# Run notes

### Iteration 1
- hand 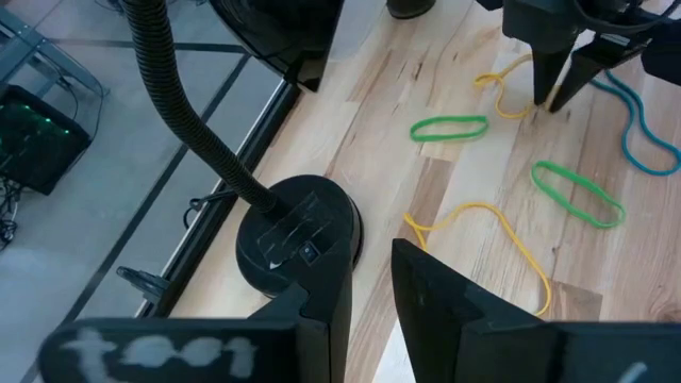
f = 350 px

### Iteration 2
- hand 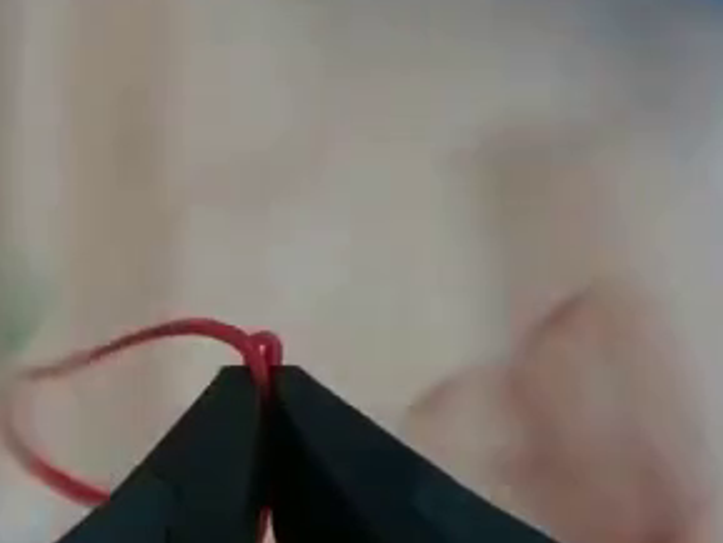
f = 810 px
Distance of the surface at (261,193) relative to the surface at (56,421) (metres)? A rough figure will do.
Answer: 0.1 metres.
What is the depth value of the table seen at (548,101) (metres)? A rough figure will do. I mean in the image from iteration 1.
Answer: 0.3 metres.
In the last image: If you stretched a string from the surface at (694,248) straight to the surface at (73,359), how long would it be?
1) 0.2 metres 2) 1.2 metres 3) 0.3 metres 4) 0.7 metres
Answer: 1)
